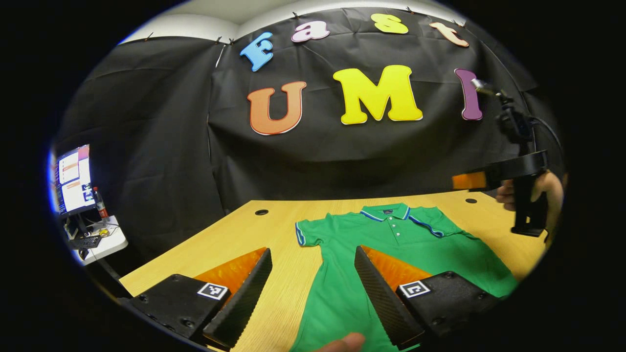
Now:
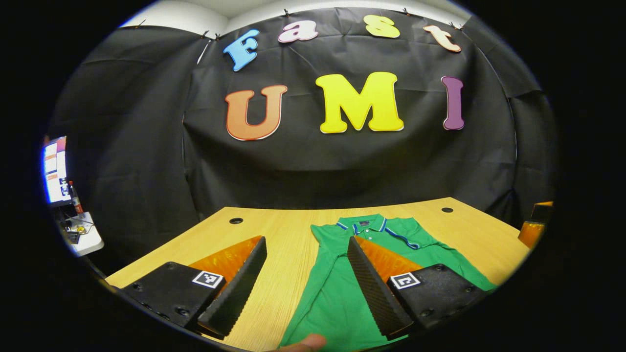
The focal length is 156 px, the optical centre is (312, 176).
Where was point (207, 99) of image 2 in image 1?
[229, 98]
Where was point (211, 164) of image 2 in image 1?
[236, 159]
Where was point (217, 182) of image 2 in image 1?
[243, 176]
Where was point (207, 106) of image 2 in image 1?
[230, 106]
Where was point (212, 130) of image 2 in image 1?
[236, 128]
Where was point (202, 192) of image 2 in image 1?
[228, 188]
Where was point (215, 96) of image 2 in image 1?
[237, 95]
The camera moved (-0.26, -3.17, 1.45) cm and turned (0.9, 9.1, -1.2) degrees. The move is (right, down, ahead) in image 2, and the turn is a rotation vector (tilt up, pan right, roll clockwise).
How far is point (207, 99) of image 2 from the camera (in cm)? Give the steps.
Match in image 1: (229, 98)
Lens distortion: too large to triangulate
Depth: about 59.4 cm
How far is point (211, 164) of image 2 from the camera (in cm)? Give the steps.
Match in image 1: (236, 159)
Lens distortion: too large to triangulate
Depth: about 67.0 cm
